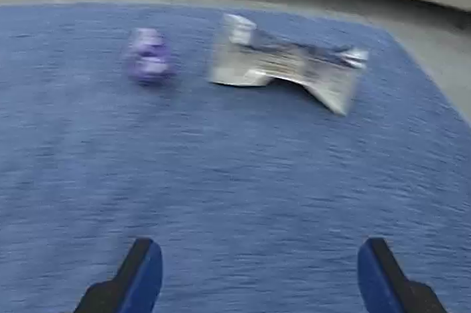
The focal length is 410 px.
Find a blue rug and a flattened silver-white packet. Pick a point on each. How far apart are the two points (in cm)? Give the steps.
Blue rug: at (134, 223), depth ≈ 24.3 cm
Flattened silver-white packet: at (286, 65), depth ≈ 35.0 cm
Offset in the image plane ≈ 15.7 cm
Depth offset = 35.0 − 24.3 = 10.7 cm
Distance = √(offset in the image plane² + depth offset²) = √(15.7² + 10.7²) = 19.0 cm
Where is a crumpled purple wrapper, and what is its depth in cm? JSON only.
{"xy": [150, 58], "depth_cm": 32.5}
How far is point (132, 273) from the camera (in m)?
0.097
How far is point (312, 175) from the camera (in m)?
0.303
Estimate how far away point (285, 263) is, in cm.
24.5
